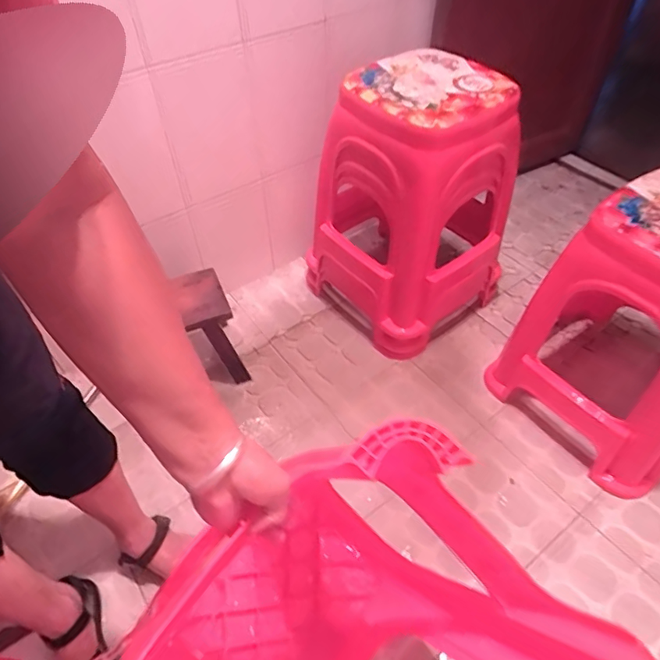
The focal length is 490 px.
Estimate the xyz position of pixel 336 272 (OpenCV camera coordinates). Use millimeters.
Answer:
(16, -138, 1178)

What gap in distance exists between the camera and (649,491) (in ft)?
3.019

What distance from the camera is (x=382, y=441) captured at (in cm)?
39.0

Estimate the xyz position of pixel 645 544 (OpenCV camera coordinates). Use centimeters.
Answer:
(56.8, 38.5, 87.8)

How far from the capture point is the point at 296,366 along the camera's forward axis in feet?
3.890

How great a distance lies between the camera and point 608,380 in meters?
1.129

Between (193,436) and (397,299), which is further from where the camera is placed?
(397,299)

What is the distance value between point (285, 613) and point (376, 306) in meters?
0.640

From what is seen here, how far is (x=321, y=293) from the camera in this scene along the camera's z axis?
1322 millimetres

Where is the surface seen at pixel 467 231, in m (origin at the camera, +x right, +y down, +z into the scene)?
(0.360, -0.258, 1.277)

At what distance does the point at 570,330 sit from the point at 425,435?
954 mm

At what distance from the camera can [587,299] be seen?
1.153 metres

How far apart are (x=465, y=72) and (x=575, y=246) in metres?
0.397

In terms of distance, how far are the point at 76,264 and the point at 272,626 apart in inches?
27.22

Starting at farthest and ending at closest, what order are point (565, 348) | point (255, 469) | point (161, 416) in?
point (565, 348) > point (255, 469) > point (161, 416)

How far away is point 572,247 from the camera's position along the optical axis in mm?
807

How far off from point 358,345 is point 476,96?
59.7 cm

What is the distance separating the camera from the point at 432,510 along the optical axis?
536 mm

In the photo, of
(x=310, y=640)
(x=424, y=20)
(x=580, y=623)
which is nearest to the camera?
(x=580, y=623)

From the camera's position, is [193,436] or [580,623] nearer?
[193,436]

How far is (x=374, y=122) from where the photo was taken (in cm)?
86.2

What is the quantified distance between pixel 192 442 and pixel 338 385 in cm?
76.8
